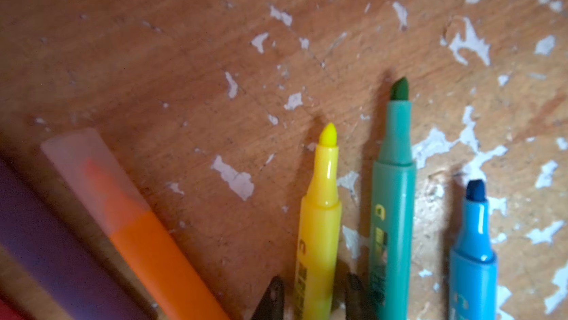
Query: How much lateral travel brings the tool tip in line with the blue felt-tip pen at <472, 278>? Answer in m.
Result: 0.059 m right
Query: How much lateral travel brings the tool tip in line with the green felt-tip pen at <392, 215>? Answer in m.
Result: 0.029 m right
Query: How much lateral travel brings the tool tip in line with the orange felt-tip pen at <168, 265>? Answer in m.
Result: 0.054 m left
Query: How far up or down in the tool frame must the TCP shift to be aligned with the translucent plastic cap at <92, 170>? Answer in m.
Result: 0.048 m up
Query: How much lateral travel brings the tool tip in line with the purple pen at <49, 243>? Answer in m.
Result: 0.101 m left
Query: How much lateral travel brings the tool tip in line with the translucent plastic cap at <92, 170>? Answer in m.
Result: 0.077 m left
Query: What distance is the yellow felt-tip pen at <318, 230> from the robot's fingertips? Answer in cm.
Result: 3.2 cm
